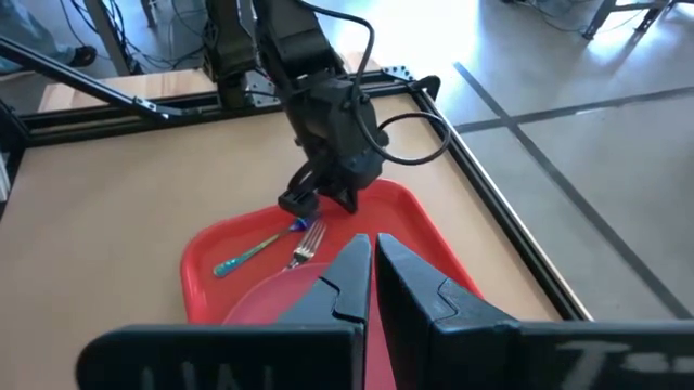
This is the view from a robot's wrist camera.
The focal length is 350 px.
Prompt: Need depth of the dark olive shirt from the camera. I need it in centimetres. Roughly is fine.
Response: dark olive shirt not found

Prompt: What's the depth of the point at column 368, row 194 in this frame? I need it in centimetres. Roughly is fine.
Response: 58 cm

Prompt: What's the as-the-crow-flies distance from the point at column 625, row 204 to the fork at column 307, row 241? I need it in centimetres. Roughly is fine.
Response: 197 cm

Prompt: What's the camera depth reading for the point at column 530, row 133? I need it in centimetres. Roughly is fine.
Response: 210 cm

